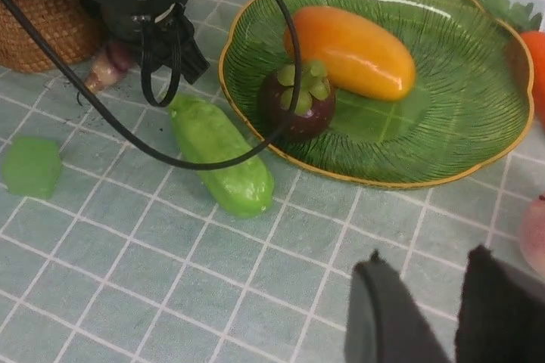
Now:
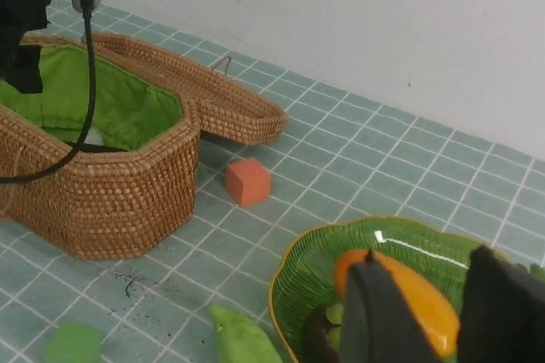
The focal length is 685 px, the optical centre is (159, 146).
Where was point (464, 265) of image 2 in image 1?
[417, 4]
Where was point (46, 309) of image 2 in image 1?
out of view
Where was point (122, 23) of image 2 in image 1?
out of view
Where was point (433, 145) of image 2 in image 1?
out of view
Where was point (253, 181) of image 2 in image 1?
out of view
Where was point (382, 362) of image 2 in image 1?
on the gripper
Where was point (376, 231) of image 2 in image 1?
out of view
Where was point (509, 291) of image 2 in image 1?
on the gripper
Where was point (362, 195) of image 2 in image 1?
out of view
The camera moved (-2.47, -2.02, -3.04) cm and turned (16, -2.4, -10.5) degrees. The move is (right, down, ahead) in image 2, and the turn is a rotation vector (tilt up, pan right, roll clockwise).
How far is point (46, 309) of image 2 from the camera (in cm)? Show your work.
Same point in image 1: out of view, so can't triangulate
Depth ~ 62.7 cm
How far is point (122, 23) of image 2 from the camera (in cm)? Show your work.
Same point in image 1: out of view, so can't triangulate
Depth ~ 108.3 cm
